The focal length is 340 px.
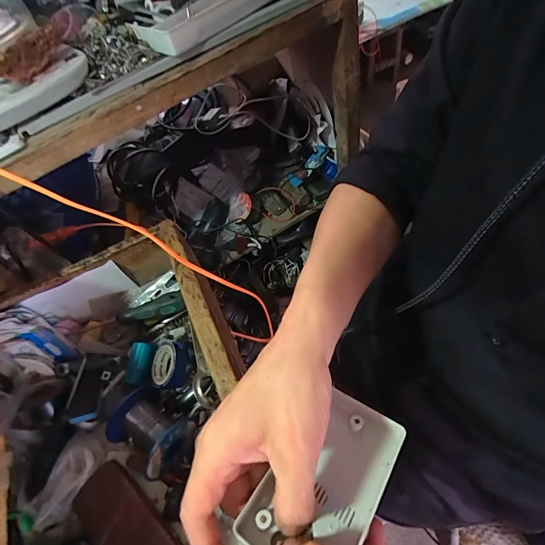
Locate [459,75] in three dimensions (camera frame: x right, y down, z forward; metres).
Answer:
(0.133, -0.140, 0.241)

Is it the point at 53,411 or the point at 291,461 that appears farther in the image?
the point at 53,411

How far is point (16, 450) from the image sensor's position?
14.81 inches

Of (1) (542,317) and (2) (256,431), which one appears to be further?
(1) (542,317)

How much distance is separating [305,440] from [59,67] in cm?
48.1

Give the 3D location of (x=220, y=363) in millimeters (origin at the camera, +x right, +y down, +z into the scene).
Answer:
(-47, 83, 308)

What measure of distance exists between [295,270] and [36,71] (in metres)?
0.675

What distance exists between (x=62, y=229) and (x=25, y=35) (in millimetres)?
235

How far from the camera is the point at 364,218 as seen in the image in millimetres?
308

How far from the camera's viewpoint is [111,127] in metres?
0.418

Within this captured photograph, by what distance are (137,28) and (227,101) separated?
0.367 m

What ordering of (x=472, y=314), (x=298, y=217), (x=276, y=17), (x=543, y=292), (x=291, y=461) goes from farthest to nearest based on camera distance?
(x=298, y=217) → (x=276, y=17) → (x=472, y=314) → (x=543, y=292) → (x=291, y=461)

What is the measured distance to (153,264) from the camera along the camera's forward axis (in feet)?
1.464

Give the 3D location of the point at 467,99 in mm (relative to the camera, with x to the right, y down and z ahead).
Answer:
(138, -123, 240)

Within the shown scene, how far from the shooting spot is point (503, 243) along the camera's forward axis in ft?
0.768

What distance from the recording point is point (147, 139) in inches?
31.53

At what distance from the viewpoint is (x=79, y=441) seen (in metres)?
0.372

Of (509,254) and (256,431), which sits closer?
(256,431)

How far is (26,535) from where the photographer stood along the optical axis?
1.033ft

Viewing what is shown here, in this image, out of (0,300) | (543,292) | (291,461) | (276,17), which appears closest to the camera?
(291,461)

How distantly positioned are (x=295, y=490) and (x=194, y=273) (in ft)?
0.793

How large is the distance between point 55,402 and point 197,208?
48.8 centimetres

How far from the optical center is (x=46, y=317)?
429mm
